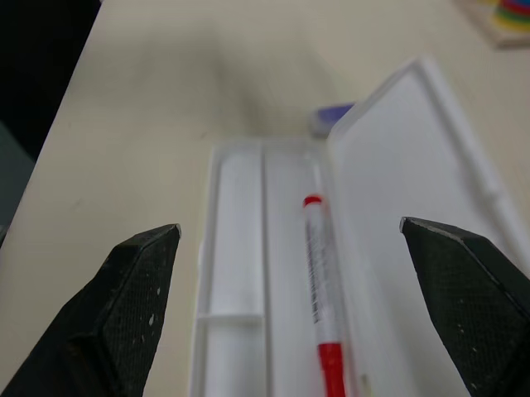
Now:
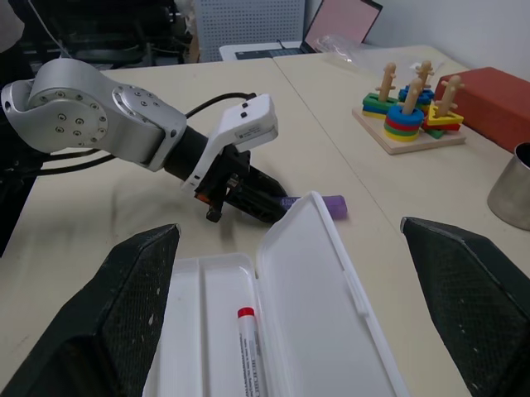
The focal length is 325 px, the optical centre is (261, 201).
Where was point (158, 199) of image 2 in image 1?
[215, 79]
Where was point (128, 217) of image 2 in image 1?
[183, 95]
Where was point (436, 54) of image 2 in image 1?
out of view
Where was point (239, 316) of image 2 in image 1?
[305, 204]
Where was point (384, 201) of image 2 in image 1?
[484, 101]
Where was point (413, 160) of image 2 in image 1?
[527, 56]
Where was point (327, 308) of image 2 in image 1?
[428, 194]
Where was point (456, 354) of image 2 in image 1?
on the gripper
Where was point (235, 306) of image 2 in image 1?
[301, 195]
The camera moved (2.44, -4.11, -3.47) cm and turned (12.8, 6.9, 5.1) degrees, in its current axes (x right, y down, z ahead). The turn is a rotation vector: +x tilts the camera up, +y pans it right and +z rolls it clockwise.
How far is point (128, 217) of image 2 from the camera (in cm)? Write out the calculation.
In image 1: (183, 95)
Lens distortion: small
Without the rotation = (183, 95) rotated by (-12.8, -6.9, -5.1) degrees = (139, 178)
Parallax in y = 178 - 217 = -39 px
Pixels from centre = 178 - 201 = -23 px
Depth = (focal length * move down - pixels from centre * move ahead) / parallax = (325 * (-4.11) - (-23) * (-3.47)) / (-39) = (-1335.75 - 79.81) / (-39) = -1415.56 / (-39) = 36.3 cm
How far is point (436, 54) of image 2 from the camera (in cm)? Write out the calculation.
In image 1: out of view, so can't triangulate
Depth by eye: about 76.2 cm
